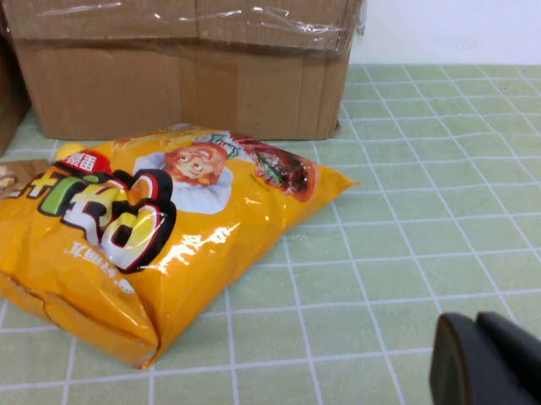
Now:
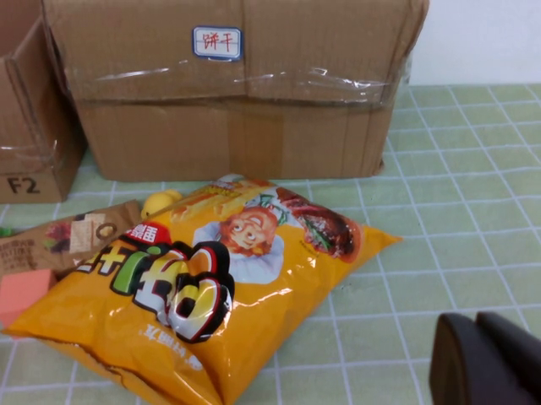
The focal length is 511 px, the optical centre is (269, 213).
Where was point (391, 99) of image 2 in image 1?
[347, 46]
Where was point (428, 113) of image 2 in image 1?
[383, 87]
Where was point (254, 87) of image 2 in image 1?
[206, 28]
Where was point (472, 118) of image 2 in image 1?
[426, 91]
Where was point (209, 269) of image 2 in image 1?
[149, 196]
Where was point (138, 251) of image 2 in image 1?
[72, 176]
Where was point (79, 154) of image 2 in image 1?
[21, 114]
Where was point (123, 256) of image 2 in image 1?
[55, 180]
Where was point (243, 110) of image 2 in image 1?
[194, 56]
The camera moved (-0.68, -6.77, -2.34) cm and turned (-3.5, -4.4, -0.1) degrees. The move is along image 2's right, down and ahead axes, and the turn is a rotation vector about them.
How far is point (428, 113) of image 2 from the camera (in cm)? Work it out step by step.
In image 1: (383, 87)
Lens distortion: small
Corrected for the turn = (383, 87) rotated by (3.5, 4.4, 0.1) degrees = (428, 51)
Disparity in y = 51 − 113 = -62 px
Pixels from centre = 51 − 213 = -162 px
Depth = (focal length × move down − pixels from centre × move ahead) / disparity = (511 × (-6.77) − (-162) × (-2.34)) / (-62) = (-3459.47 − 379.08) / (-62) = -3838.55 / (-62) = 61.9 cm
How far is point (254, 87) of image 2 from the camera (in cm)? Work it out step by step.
In image 1: (206, 28)
Lens distortion: small
Corrected for the turn = (206, 28) rotated by (3.5, 4.4, 0.1) degrees = (245, -7)
Disparity in y = -7 − 87 = -94 px
Pixels from centre = -7 − 213 = -220 px
Depth = (focal length × move down − pixels from centre × move ahead) / disparity = (511 × (-6.77) − (-220) × (-2.34)) / (-94) = (-3459.47 − 514.8) / (-94) = -3974.27 / (-94) = 42.3 cm
